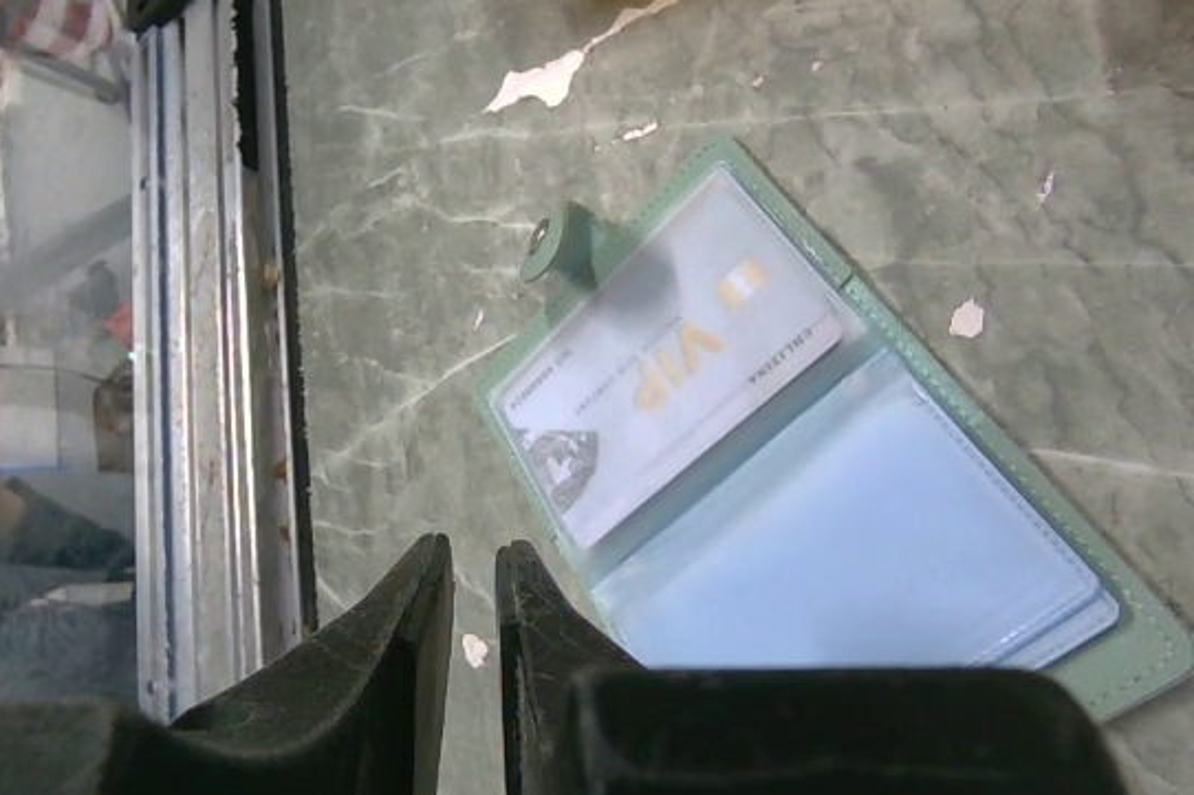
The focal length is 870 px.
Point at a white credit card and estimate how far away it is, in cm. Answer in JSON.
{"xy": [688, 338], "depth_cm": 21.8}
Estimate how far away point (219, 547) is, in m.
0.355
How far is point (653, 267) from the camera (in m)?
0.230
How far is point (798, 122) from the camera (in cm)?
21.4
